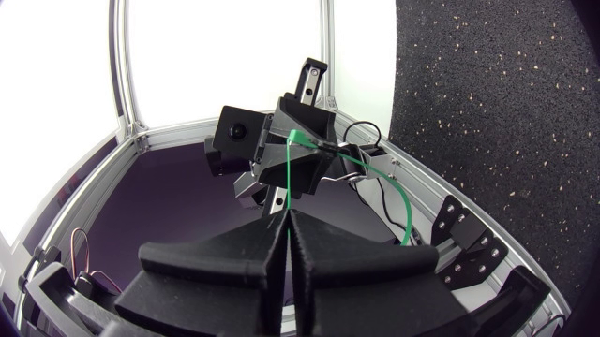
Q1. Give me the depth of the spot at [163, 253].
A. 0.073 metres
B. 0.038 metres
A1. B

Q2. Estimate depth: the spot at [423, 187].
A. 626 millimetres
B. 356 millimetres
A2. B

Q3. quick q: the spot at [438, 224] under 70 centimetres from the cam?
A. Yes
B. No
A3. A

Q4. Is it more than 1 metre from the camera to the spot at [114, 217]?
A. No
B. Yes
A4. B

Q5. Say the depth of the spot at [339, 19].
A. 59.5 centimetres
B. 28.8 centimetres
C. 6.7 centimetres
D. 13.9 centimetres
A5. A

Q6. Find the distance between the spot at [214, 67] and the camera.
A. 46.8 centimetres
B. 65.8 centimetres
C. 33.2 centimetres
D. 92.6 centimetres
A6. B

